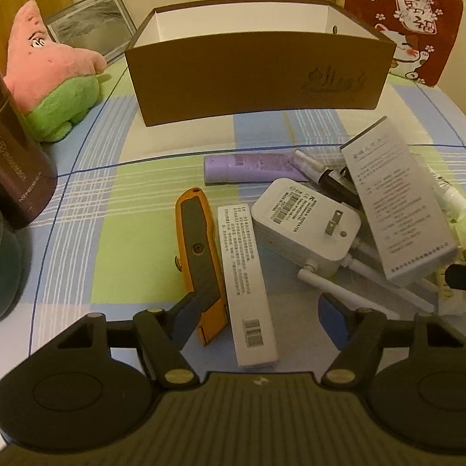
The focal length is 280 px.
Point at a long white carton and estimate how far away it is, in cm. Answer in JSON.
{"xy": [246, 280], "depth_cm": 18.6}
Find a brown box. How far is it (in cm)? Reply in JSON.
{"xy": [257, 84], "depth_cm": 31.1}
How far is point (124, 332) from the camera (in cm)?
8.3
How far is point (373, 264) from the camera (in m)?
0.237
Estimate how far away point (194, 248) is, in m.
0.222
